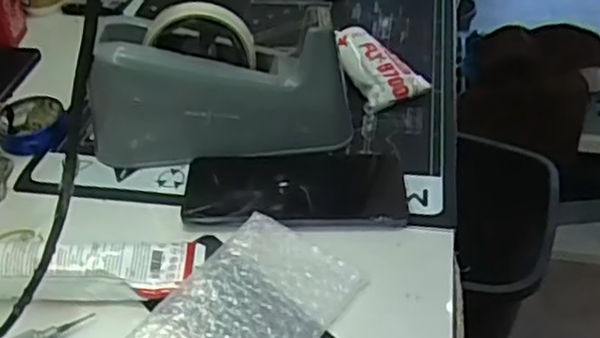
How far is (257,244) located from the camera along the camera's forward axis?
1.527 ft

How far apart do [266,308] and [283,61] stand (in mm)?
214

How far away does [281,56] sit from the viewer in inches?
22.48

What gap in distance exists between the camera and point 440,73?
2.144ft

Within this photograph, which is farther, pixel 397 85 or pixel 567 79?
pixel 567 79

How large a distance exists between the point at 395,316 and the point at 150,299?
15.4 centimetres

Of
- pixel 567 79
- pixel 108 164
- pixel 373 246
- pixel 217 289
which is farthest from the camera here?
pixel 567 79

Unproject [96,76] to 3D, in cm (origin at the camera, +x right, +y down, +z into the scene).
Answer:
(-15.5, -7.0, 53.4)

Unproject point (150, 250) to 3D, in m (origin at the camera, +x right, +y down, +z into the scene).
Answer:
(-0.099, 0.054, 0.466)

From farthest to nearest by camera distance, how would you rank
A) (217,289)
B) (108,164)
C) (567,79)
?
(567,79) → (108,164) → (217,289)

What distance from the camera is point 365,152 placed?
573 millimetres

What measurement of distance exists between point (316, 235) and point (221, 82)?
14.1 centimetres

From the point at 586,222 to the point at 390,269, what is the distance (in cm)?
122.9

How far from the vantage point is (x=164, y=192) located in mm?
547

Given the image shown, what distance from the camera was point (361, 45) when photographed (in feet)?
2.11

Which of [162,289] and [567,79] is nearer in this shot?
[162,289]

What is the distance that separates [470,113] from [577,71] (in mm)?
248

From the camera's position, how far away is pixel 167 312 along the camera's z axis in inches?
16.46

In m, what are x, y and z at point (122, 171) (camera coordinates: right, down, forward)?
(-0.141, 0.002, 0.562)

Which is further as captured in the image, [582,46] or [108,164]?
[582,46]

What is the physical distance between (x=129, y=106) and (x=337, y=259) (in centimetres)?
21.3

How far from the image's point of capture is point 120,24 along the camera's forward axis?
21.71 inches

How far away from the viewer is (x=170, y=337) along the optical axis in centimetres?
40.5
